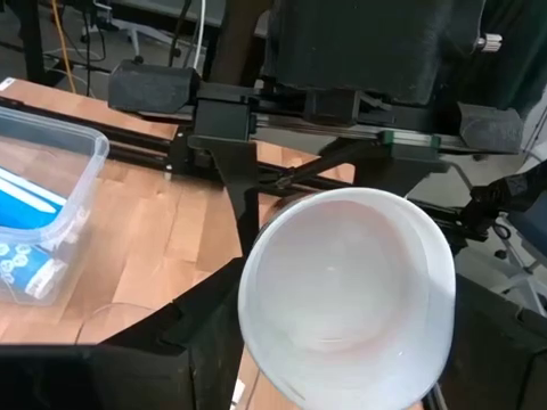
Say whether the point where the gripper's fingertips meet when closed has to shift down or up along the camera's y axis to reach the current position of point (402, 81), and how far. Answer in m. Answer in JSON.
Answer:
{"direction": "up", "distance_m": 0.063}

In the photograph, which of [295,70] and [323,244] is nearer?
[323,244]

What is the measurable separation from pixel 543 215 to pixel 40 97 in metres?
2.00

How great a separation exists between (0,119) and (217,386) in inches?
20.11

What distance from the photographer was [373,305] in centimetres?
9.3

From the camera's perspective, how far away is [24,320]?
1.428 ft

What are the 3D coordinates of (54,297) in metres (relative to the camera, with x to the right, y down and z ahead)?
(-0.269, 0.114, 0.461)

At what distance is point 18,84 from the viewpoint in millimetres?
747

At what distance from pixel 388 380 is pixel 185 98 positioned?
0.15 metres

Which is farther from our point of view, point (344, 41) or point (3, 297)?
point (3, 297)

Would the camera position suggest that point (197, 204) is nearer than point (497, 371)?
No

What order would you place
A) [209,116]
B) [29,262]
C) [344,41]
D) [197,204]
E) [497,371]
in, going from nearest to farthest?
[497,371]
[344,41]
[209,116]
[29,262]
[197,204]

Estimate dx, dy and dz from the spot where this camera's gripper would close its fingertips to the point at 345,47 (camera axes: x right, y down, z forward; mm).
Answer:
(8, -72, 11)

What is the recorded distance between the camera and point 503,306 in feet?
0.23

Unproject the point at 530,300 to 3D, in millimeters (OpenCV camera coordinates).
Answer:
(1460, 540, 2004)

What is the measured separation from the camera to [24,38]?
6.781 ft

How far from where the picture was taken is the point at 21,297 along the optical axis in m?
0.45

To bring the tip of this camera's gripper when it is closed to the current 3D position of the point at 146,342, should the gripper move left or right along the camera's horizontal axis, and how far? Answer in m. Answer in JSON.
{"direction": "left", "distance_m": 0.035}

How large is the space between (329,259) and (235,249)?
52.3 centimetres

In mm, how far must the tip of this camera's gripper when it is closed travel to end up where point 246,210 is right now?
101

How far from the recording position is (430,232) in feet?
0.28

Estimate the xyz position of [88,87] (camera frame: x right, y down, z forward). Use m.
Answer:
(-1.172, -0.749, 2.391)

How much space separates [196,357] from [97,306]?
47.3 centimetres

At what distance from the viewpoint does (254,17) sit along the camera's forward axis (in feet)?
1.47

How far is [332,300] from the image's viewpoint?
95 mm

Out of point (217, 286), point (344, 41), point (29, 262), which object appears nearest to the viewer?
point (217, 286)

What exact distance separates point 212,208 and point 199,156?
103 millimetres
